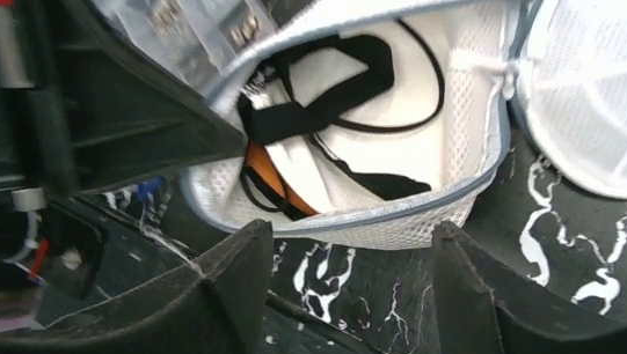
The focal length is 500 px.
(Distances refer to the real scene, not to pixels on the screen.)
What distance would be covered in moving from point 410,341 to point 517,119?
167mm

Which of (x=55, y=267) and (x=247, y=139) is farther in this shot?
(x=55, y=267)

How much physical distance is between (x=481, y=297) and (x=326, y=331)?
0.31m

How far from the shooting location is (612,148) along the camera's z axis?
11.26 inches

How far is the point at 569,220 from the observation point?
0.30 metres

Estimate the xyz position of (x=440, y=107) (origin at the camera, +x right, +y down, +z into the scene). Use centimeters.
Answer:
(7.9, -4.3, 30.4)

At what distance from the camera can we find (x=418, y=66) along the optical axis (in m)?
0.31

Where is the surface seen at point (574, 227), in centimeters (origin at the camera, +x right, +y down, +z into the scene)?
(16.2, 3.1, 29.4)

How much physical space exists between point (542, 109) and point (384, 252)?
0.474 feet

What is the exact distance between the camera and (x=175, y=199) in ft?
1.45

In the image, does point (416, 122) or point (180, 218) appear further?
point (180, 218)

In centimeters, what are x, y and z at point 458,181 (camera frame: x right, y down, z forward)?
(8.2, 0.2, 27.5)

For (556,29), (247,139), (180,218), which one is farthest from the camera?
(180,218)

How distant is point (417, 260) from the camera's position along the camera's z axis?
34.0cm

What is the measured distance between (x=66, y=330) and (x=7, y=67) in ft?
0.50

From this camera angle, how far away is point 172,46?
446 millimetres

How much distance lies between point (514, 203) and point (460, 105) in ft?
0.25

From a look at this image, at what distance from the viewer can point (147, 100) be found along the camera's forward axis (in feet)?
0.76

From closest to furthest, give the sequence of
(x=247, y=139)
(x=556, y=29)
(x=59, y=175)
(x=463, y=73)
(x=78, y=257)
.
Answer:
(x=59, y=175)
(x=247, y=139)
(x=463, y=73)
(x=556, y=29)
(x=78, y=257)

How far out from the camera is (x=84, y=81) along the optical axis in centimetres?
21.5

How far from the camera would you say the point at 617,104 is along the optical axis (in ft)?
0.94
